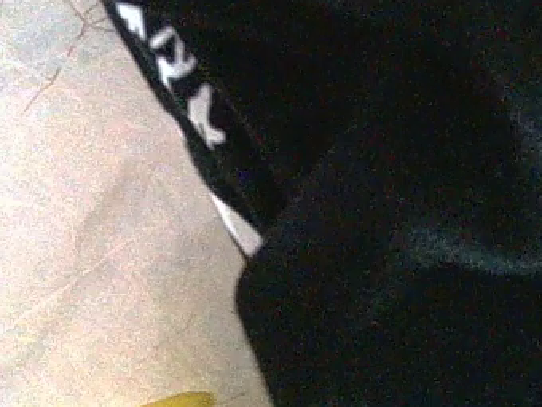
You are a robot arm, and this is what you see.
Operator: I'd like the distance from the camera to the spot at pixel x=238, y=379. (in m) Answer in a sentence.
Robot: The distance from the camera to the spot at pixel x=238, y=379 is 0.098 m.
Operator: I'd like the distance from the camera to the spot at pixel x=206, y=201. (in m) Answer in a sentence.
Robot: The distance from the camera to the spot at pixel x=206, y=201 is 0.093 m.
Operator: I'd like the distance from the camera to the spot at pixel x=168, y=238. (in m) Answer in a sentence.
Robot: The distance from the camera to the spot at pixel x=168, y=238 is 0.095 m.
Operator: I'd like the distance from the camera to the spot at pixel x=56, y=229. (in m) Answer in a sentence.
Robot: The distance from the camera to the spot at pixel x=56, y=229 is 0.098 m.
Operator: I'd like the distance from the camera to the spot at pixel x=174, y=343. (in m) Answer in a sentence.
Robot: The distance from the camera to the spot at pixel x=174, y=343 is 0.099 m.
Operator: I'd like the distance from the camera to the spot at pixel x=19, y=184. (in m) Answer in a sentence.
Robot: The distance from the camera to the spot at pixel x=19, y=184 is 0.097 m.
